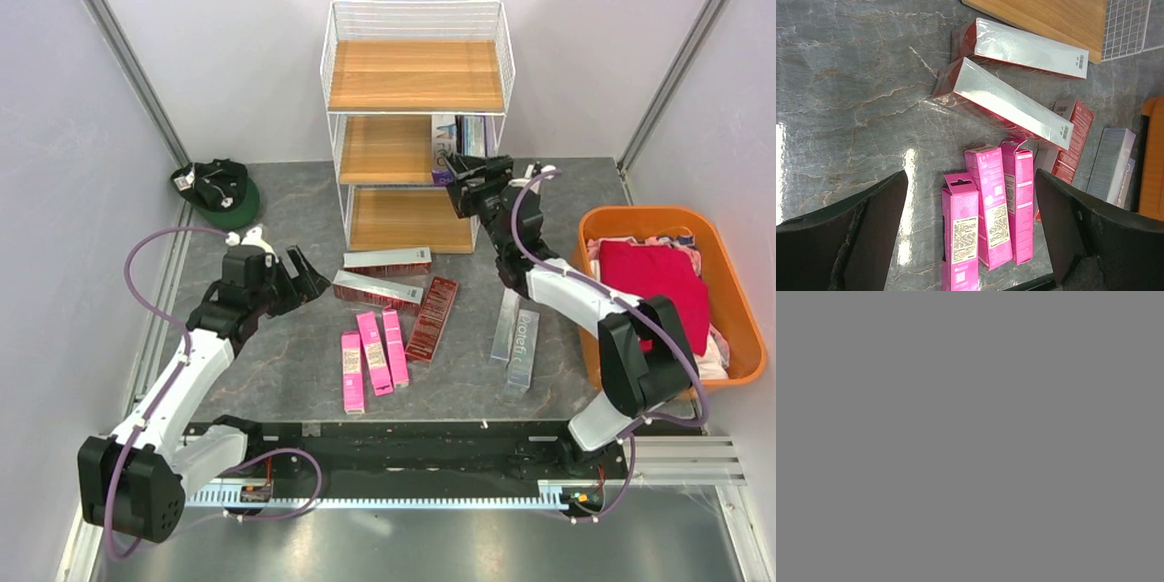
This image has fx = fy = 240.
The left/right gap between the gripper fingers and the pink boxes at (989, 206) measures 2.2 centimetres right.
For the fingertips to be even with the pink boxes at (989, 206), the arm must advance 5.1 centimetres.
